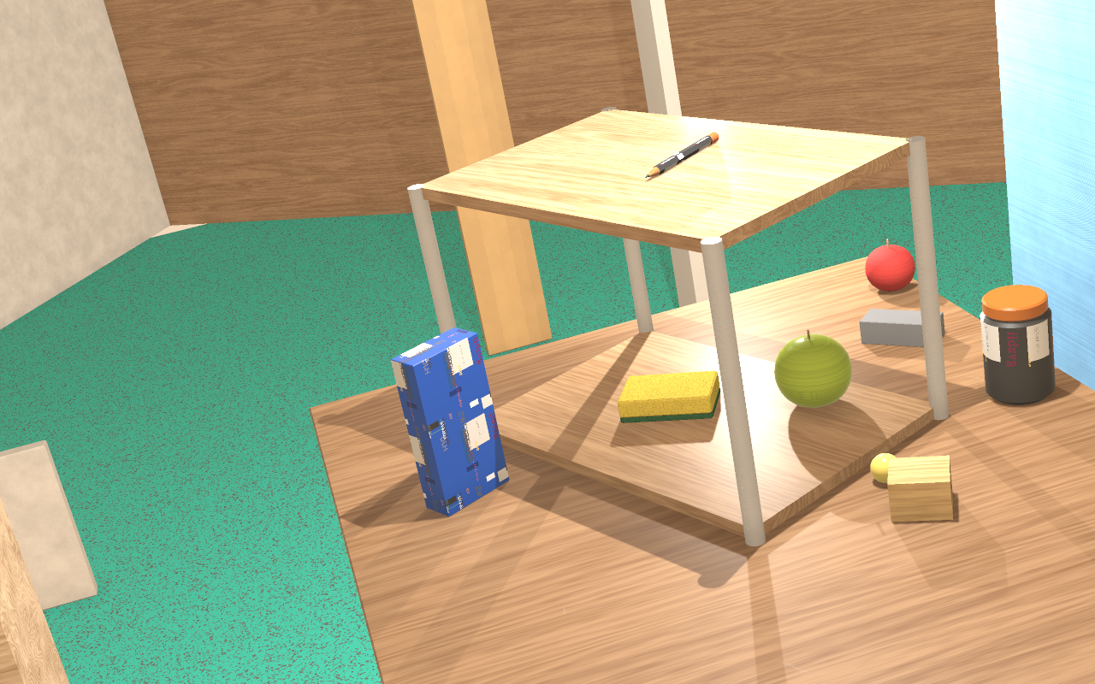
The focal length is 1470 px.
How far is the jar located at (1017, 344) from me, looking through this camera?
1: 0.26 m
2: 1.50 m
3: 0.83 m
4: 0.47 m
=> 2
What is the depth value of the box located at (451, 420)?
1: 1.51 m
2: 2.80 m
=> 1
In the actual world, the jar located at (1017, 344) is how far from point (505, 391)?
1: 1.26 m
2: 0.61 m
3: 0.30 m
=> 2
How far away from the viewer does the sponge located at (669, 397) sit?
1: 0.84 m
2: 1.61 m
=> 2
